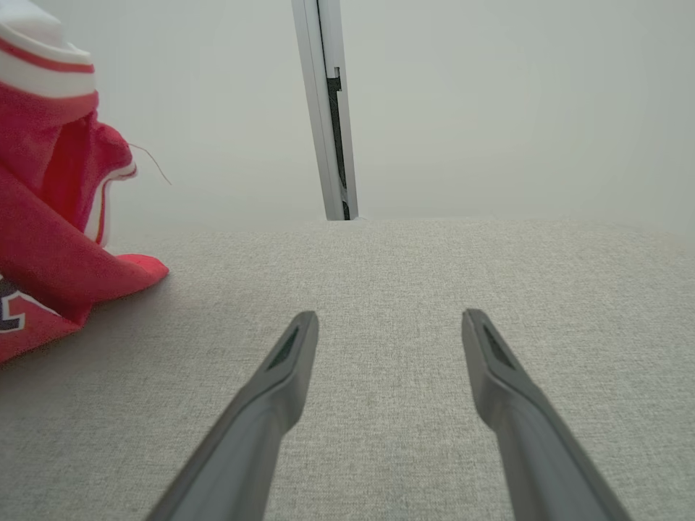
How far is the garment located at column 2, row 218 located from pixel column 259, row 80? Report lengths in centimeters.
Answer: Between the garment located at column 2, row 218 and pixel column 259, row 80, the distance is 47.5cm.
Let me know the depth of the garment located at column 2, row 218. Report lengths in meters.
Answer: Seen from the camera, the garment located at column 2, row 218 lies at a depth of 0.186m.
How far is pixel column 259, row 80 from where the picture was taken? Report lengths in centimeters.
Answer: Along the camera's viewing axis, pixel column 259, row 80 is 57.9cm out.
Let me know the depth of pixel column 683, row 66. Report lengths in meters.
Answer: The distance from the camera to pixel column 683, row 66 is 0.490m.
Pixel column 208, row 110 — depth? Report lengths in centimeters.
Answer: The range from the camera to pixel column 208, row 110 is 61.0cm.
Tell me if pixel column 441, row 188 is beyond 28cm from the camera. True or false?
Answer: true
